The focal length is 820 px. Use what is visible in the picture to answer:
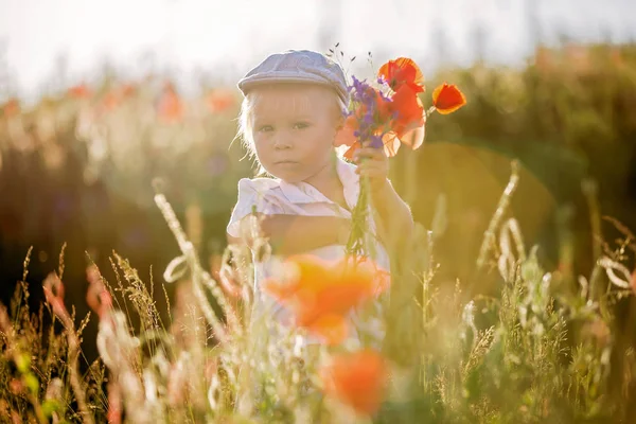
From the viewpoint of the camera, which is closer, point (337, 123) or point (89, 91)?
point (337, 123)

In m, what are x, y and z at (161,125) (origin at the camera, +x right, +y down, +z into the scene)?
(-1.47, -0.81, 7.70)

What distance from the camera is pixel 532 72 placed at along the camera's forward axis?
24.6ft

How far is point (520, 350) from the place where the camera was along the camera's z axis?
215 centimetres

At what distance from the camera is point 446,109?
2.05m

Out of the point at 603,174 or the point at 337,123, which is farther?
the point at 603,174

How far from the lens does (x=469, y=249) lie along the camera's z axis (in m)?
5.38

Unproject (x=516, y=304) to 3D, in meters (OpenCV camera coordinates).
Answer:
(0.50, 0.23, 2.04)

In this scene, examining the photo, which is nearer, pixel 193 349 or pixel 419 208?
pixel 193 349

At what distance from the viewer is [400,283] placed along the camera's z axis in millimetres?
1598

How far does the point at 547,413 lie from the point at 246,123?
153 cm

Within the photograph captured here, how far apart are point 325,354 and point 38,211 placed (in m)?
4.41

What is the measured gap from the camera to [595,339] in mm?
2145

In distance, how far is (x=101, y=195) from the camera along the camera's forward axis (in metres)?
5.67

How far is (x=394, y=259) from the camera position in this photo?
64.2 inches

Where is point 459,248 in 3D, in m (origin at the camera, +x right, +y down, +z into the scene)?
(0.93, 0.24, 5.36)

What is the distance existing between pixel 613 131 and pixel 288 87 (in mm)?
4473

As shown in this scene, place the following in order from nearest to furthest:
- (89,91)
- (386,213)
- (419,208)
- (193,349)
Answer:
(193,349) → (386,213) → (419,208) → (89,91)

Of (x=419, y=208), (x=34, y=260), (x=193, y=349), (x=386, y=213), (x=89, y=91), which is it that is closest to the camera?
(x=193, y=349)

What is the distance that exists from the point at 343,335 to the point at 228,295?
131cm

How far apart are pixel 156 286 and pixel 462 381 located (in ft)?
11.4

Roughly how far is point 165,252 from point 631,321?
12.4 feet

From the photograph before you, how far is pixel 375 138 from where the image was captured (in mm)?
1975
